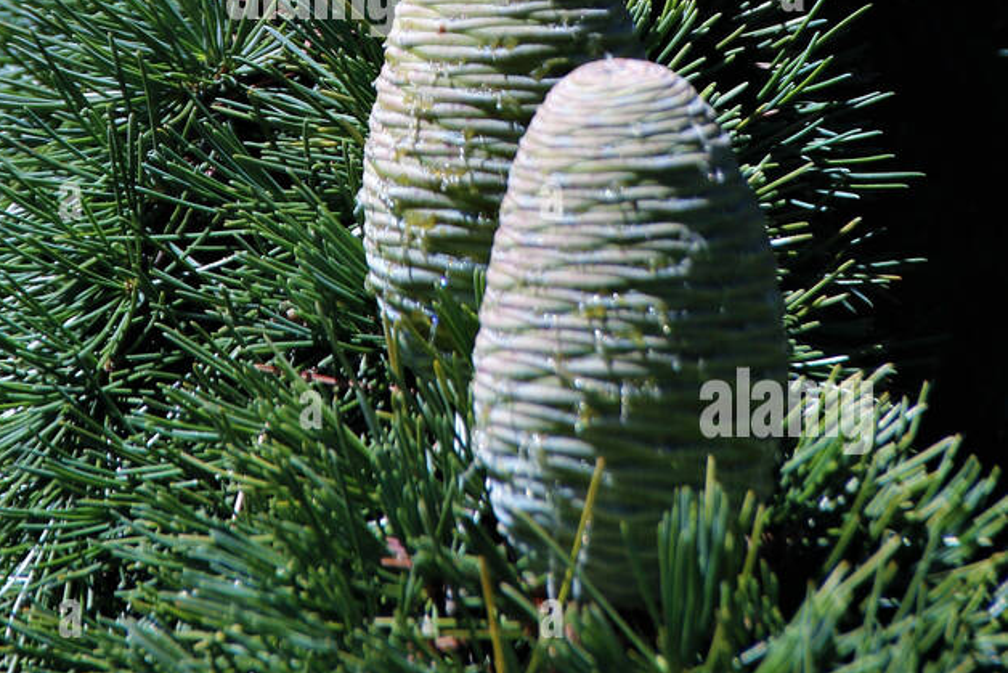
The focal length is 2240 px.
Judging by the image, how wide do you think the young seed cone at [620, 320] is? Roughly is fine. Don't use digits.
Four centimetres
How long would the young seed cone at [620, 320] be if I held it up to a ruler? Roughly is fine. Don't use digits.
Seven centimetres
